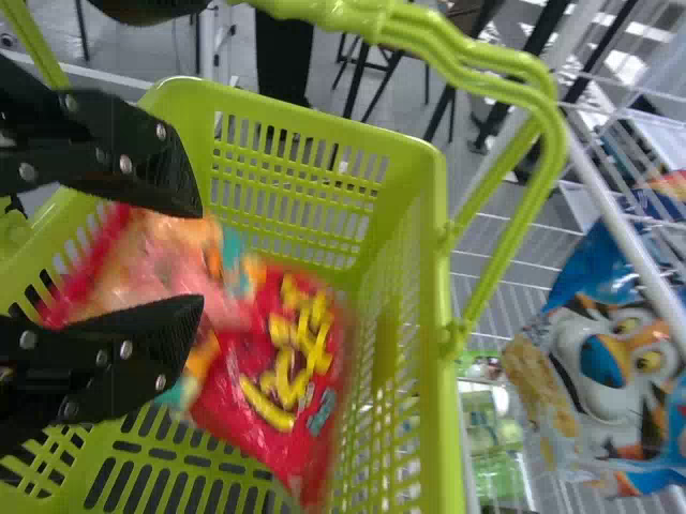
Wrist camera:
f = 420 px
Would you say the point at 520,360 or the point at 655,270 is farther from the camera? The point at 520,360 is more distant.
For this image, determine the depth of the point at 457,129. It's about 2269 mm away.
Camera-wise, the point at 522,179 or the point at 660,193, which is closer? The point at 660,193.
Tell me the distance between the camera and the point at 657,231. About 398 mm.
